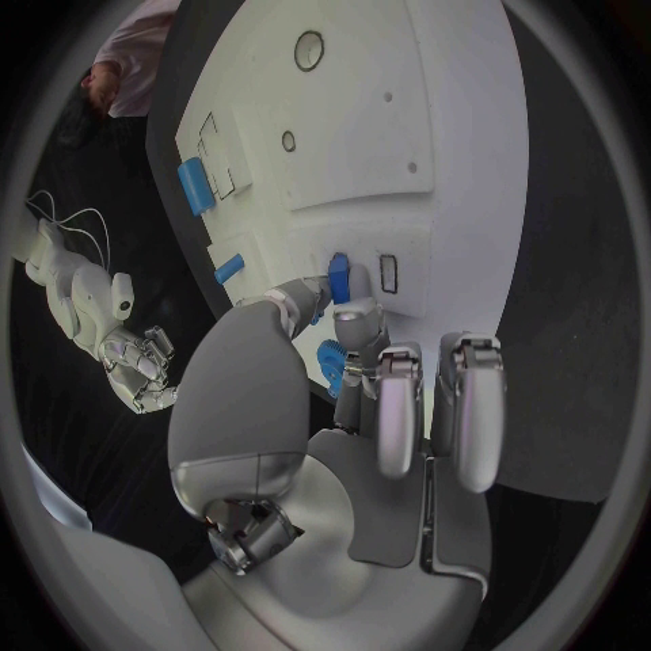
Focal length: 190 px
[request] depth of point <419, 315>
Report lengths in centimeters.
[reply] The depth is 12.1 cm.
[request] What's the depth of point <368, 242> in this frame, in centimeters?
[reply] It's 11.4 cm away.
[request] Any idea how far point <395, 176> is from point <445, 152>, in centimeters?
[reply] roughly 2.9 cm
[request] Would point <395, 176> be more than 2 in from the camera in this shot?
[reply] yes
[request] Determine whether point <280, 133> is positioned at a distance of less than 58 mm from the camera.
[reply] no
